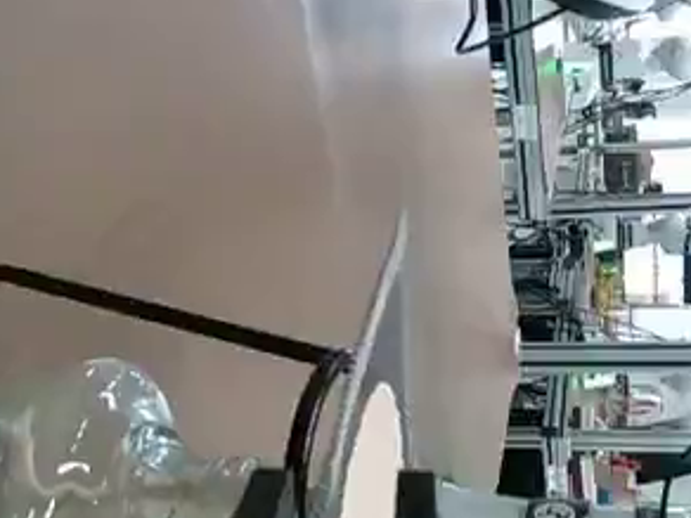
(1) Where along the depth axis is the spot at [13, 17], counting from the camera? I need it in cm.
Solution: I'd say 30.9 cm.
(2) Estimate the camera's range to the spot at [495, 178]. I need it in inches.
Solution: Close to 53.3 in.
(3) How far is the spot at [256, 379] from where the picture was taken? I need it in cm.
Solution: 49.8 cm from the camera.
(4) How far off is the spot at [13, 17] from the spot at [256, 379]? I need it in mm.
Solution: ~247 mm
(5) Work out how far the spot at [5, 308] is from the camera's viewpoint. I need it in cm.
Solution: It's 30.6 cm away.
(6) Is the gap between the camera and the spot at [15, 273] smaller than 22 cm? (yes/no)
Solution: no
